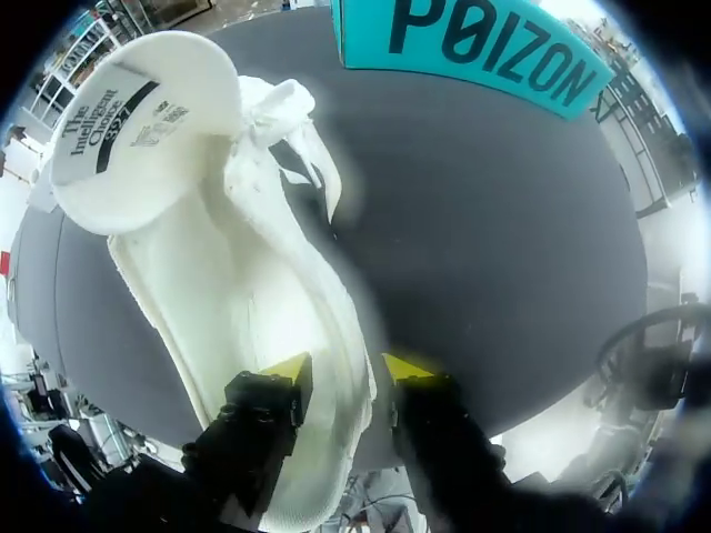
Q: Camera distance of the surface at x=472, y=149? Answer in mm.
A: about 180 mm
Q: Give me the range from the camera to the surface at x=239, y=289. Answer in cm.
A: about 14.7 cm
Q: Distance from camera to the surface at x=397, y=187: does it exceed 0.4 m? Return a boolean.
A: false
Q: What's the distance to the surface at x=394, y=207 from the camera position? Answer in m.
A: about 0.172 m
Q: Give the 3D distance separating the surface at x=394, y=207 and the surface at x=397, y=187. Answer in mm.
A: about 18 mm
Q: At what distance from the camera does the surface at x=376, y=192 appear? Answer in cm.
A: about 17.3 cm
